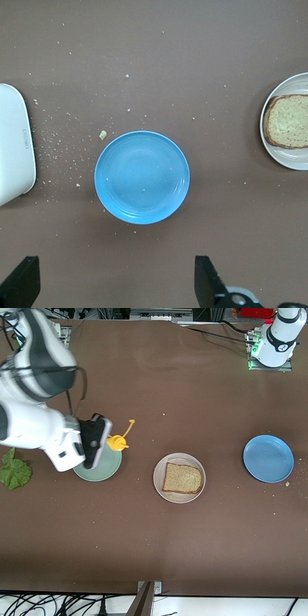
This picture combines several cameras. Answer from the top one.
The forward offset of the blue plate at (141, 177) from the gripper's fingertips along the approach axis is 15.8 in.
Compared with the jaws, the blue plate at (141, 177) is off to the right.
